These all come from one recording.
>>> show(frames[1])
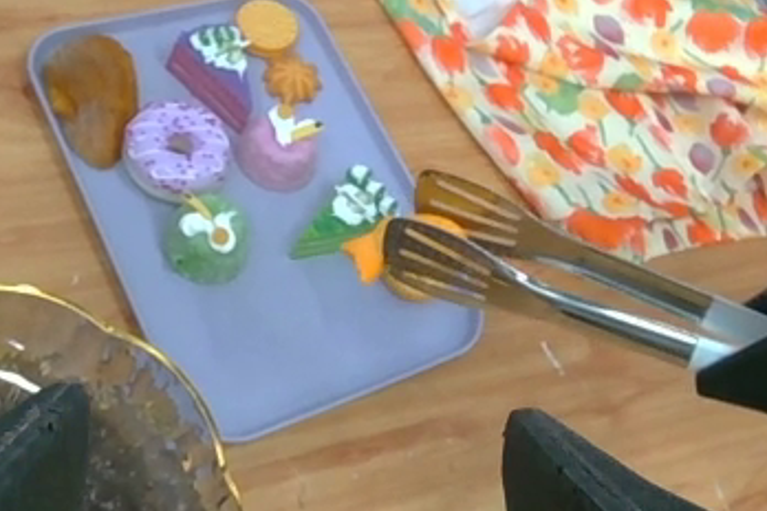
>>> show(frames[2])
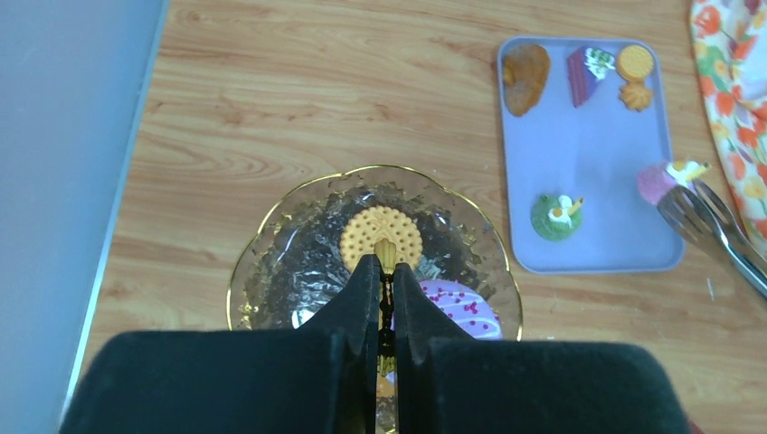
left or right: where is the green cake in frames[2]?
right
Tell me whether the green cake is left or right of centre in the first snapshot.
left
